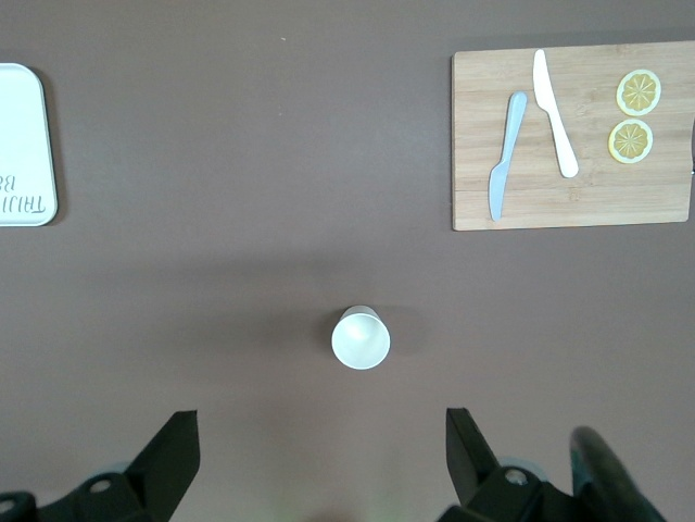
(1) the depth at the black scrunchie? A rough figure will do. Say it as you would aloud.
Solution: Not found
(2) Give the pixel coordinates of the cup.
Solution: column 359, row 338
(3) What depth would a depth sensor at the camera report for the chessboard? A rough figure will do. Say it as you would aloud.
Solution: No chessboard visible
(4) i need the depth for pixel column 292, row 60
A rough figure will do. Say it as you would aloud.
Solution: Fifty-seven centimetres
